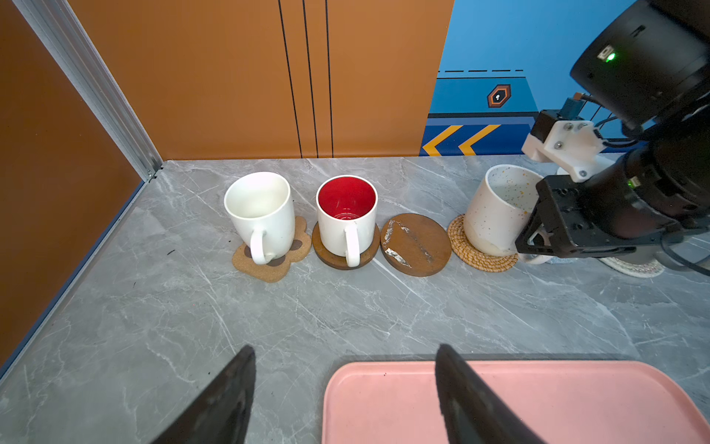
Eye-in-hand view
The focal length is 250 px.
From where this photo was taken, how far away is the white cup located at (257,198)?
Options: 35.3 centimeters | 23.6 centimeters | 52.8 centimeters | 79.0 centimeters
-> 35.3 centimeters
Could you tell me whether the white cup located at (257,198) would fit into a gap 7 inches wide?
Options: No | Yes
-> Yes
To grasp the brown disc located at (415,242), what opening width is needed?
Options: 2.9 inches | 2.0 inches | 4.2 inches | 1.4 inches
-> 4.2 inches
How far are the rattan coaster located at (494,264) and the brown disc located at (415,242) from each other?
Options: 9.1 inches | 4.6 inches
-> 4.6 inches
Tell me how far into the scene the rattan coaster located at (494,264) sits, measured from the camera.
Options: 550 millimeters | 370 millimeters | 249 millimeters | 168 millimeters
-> 370 millimeters
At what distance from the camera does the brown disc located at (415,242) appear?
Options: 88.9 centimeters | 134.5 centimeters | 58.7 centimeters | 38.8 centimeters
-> 38.8 centimeters
